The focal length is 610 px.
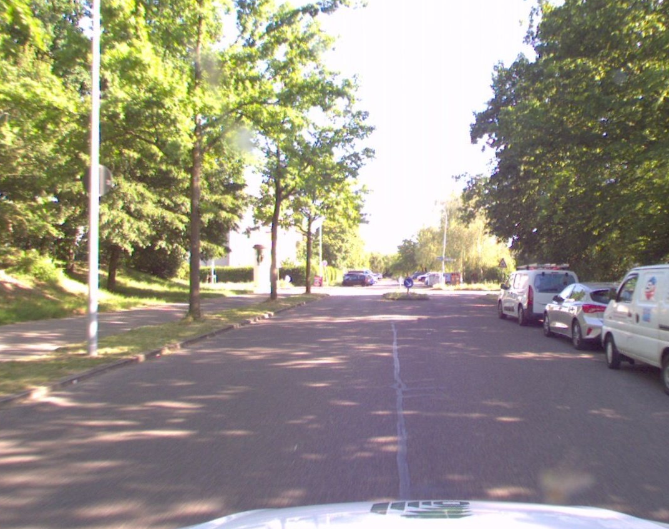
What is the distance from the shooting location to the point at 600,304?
11.8m

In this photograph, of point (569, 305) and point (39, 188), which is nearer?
point (569, 305)

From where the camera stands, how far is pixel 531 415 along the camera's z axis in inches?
246

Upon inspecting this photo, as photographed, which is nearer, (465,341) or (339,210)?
(465,341)

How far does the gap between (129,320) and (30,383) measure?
1152cm

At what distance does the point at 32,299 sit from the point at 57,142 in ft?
18.4

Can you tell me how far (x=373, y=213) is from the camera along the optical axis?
4350 cm

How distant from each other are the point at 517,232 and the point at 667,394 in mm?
20210

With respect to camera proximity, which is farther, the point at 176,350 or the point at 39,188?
the point at 39,188

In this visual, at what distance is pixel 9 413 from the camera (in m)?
7.56

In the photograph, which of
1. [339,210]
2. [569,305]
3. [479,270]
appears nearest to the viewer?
[569,305]

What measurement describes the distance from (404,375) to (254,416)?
2995 millimetres

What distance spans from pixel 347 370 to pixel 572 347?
570 centimetres

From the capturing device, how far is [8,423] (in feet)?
23.4

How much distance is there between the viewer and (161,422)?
6.84m

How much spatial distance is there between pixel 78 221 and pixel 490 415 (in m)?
22.3

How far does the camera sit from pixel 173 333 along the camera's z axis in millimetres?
15794

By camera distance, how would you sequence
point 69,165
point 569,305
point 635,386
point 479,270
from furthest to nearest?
point 479,270 → point 69,165 → point 569,305 → point 635,386

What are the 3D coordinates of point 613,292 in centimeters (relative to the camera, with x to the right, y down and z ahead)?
(492, 49, 1001)

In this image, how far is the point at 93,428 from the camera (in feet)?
22.3

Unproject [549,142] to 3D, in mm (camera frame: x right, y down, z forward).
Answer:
(5736, -3166, 15328)

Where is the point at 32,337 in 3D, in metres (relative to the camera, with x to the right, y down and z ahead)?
(-6.89, 1.69, 15.22)

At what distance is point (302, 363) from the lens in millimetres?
10863
